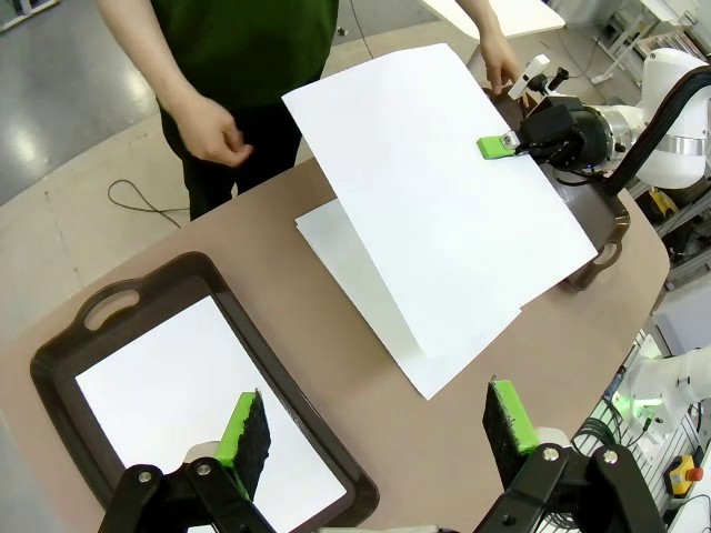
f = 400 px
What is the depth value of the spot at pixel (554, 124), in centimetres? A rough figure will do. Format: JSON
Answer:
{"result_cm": 35}
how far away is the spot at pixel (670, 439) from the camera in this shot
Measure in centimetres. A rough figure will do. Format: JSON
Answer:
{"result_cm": 73}
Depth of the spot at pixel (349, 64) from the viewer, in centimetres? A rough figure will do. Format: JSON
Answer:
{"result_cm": 193}
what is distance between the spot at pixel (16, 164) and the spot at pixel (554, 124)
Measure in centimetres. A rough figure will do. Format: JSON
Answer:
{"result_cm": 207}
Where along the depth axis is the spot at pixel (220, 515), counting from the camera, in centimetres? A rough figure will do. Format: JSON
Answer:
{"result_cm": 8}
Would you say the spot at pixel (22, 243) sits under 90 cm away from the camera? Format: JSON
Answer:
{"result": false}
